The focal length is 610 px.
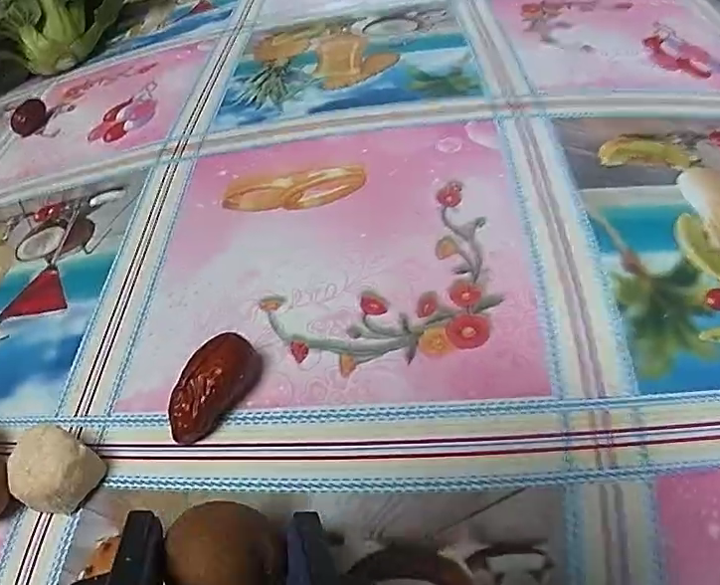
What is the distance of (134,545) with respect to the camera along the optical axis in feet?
0.314

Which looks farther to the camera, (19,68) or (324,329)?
(19,68)

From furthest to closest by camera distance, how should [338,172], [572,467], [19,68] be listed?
[19,68]
[338,172]
[572,467]

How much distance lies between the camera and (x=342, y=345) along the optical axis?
16.9 cm

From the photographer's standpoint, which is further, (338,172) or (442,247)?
(338,172)

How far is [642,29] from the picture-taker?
0.283 metres

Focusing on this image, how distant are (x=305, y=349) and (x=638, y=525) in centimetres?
10.0

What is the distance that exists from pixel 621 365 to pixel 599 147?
0.099 meters

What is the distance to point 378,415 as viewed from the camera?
152 millimetres

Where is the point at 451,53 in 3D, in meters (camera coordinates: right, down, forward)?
(0.049, -0.118, 0.286)

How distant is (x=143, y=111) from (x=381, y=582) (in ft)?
0.880

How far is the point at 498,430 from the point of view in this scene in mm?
143

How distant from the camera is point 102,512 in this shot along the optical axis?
142 mm

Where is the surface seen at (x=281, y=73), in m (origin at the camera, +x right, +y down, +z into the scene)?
(-0.036, -0.113, 0.299)

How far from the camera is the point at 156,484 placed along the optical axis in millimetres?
146

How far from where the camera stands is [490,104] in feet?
0.802

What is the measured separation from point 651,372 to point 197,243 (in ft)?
0.506

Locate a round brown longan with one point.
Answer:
[225, 559]
